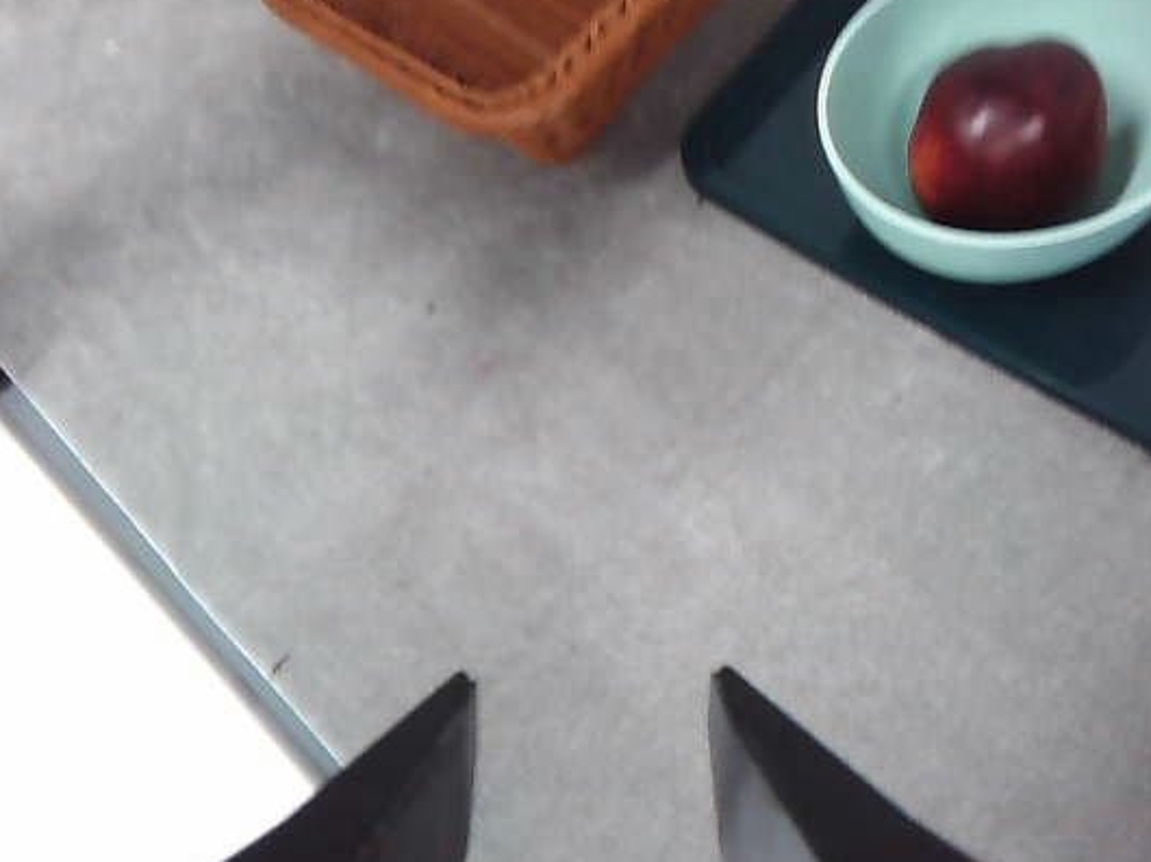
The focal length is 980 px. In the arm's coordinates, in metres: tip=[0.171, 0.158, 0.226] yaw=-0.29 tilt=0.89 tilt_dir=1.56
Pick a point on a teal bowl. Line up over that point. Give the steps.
Teal bowl: at (1119, 5)
Spot straight below the gripper: (806, 860)
Gap right in the image ≈ 0.135 m
Gap up in the image ≈ 0.260 m
Image right, in the arm's axes = (cos(yaw), sin(yaw)) = (cos(-0.29), sin(-0.29)) = (0.958, -0.286)
Image up, in the arm's axes = (-sin(yaw), cos(yaw)) = (0.286, 0.958)
Move = gap right × image right + gap up × image up = 0.135 × (0.958, -0.286) + 0.260 × (0.286, 0.958) = (0.204, 0.210) m
Goal = tip + move = (0.171, 0.158) + (0.204, 0.210) = (0.375, 0.368) m
Length of the move = √(0.204² + 0.210²) = 0.293 m
Lined up to begin with (within 0.02 m)? 0.293 ≥ 0.02, so no
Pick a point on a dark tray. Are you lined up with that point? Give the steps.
Dark tray: at (1147, 339)
Spot straight below the gripper: (806, 860)
Gap right in the image ≈ 0.127 m
Gap up in the image ≈ 0.157 m
Image right, in the arm's axes = (cos(yaw), sin(yaw)) = (cos(-0.29), sin(-0.29)) = (0.958, -0.286)
Image up, in the arm's axes = (-sin(yaw), cos(yaw)) = (0.286, 0.958)
Move = gap right × image right + gap up × image up = 0.127 × (0.958, -0.286) + 0.157 × (0.286, 0.958) = (0.167, 0.114) m
Goal = tip + move = (0.171, 0.158) + (0.167, 0.114) = (0.338, 0.272) m
Length of the move = √(0.167² + 0.114²) = 0.202 m
Lined up (within 0.02 m)? 0.202 ≥ 0.02, so no
